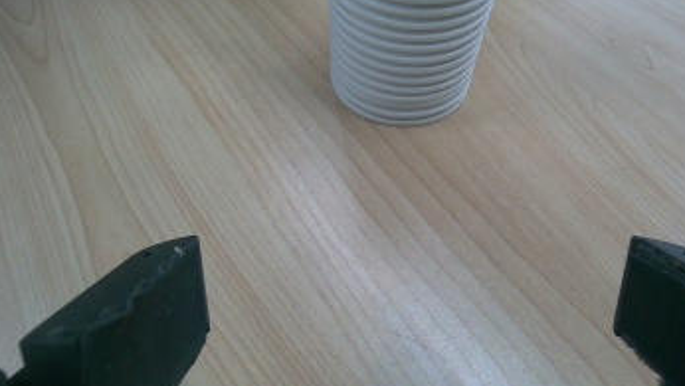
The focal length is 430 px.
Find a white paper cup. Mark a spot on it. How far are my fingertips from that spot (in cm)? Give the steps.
Where the fingertips would meet: pixel (405, 250), depth ≈ 11.2 cm
White paper cup: pixel (408, 32), depth ≈ 16.8 cm
Ahead = object depth − fingertip depth = 16.8 − 11.2 = 5.6 cm
Right of the fingertips ≈ 0.6 cm
Down from the fingertips ≈ -8.2 cm
Total distance = √(ahead² + right² + down²) = √(5.6² + 0.6² + (-8.2)²) = 9.9 cm
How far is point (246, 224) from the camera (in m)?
0.180
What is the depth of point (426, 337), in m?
0.157
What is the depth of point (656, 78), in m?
0.239
